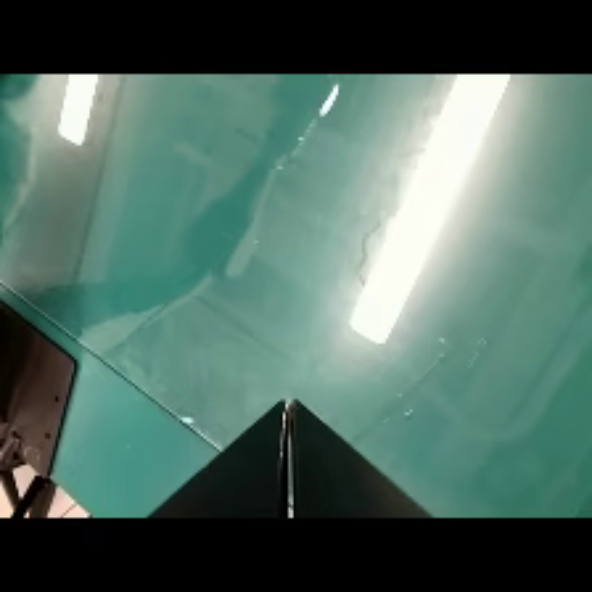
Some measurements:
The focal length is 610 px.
Operator: In terms of distance to the camera, which is greater: the point at 500,352 or the point at 96,191? Tell me briefly.
Robot: I'd go with the point at 96,191.
Operator: In terms of distance to the camera, which is greater: the point at 215,477 or the point at 130,128? Tell me briefly.
Robot: I'd go with the point at 130,128.
Operator: In terms of distance to the camera, which is greater: the point at 590,231 or the point at 141,159? Tell me briefly.
Robot: I'd go with the point at 141,159.
Operator: Guess how far the point at 543,154 is from the lens. Report lengths in cm. Tell me briefly.
Robot: Approximately 36.9cm.
Operator: Give the 3D distance separating the point at 500,352 and the point at 543,154. Report lengths in cm. Tell me briefly.
Robot: 12.8cm
Operator: Using depth, how far is the point at 96,191 from the point at 590,231? Report lengths in cm. Tell me briefly.
Robot: Close to 41.8cm.
Operator: need distance the point at 215,477 to the point at 130,128
Report lengths in cm. Tell me briefly.
Robot: The distance is about 47.8cm.
